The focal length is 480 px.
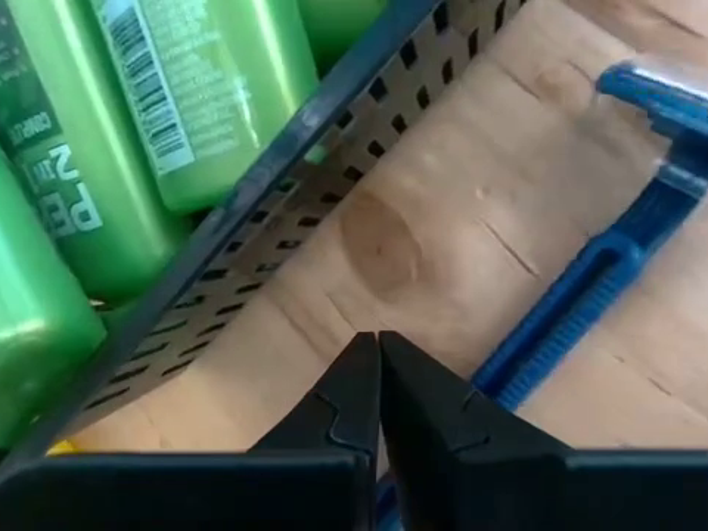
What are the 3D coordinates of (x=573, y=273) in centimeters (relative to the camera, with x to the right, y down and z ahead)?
(4.2, 0.2, 9.2)

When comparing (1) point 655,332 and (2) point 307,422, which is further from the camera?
(1) point 655,332

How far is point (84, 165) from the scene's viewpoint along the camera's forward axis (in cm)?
9.1

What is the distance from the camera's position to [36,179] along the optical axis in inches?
3.70

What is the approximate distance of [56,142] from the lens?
9.0 cm

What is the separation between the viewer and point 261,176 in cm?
6.4

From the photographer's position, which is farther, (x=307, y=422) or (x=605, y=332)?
(x=605, y=332)

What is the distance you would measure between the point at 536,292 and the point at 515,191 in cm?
2.2

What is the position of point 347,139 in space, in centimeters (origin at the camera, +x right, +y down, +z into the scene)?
(-0.1, -2.1, 8.1)

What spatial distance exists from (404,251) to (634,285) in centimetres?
4.6

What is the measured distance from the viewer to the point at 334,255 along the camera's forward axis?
116 mm

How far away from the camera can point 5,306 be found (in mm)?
69

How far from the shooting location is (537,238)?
101 mm

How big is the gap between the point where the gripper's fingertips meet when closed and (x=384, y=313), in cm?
0.8

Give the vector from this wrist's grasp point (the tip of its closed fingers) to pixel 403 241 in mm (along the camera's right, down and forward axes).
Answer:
(4, -24, 1)

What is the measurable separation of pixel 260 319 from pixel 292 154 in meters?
0.068

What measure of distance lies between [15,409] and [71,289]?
21 mm

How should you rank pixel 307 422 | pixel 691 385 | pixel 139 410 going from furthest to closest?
1. pixel 139 410
2. pixel 691 385
3. pixel 307 422

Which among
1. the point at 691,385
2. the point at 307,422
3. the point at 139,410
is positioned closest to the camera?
the point at 307,422

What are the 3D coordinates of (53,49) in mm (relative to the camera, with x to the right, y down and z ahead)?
(-56, -40, 86)

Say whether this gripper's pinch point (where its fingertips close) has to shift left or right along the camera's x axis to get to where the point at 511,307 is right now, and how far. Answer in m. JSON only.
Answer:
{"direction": "right", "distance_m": 0.026}

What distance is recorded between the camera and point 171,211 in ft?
0.308

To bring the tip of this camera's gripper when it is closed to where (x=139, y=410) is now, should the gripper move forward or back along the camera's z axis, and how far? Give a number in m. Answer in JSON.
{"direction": "forward", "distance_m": 0.024}

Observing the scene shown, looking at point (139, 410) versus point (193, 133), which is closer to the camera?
point (193, 133)

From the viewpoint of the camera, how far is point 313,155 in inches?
2.77

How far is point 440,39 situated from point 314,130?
1.18 inches
